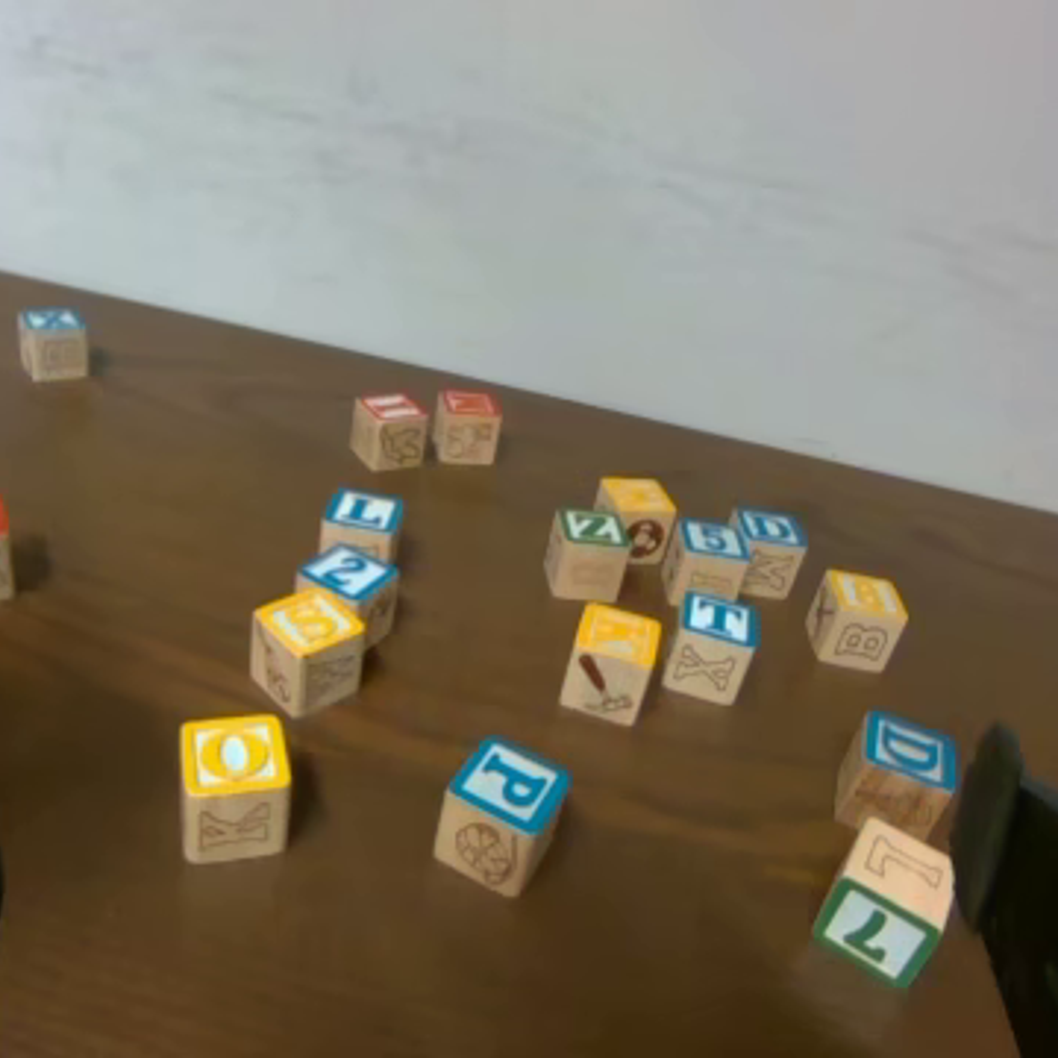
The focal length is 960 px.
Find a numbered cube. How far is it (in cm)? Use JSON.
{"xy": [880, 924], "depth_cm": 28.2}
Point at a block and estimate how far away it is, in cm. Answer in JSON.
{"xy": [501, 803], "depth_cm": 27.8}
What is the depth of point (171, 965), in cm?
25.3
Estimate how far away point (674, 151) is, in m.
0.539
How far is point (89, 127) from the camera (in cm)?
59.8
